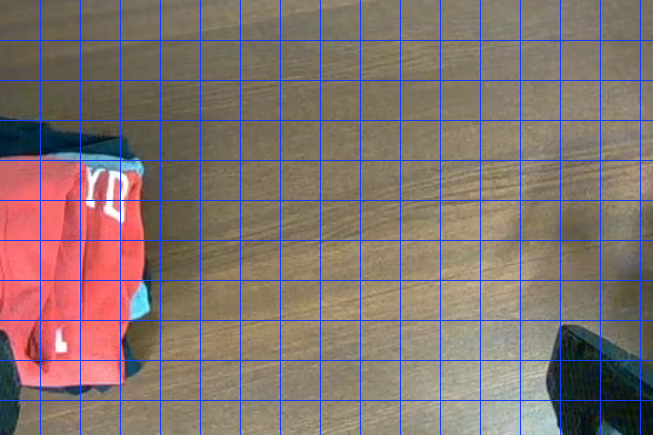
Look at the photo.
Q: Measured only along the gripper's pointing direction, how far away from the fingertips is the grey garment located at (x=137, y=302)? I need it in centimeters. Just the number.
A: 29.8
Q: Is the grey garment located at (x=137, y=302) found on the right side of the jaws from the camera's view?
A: No.
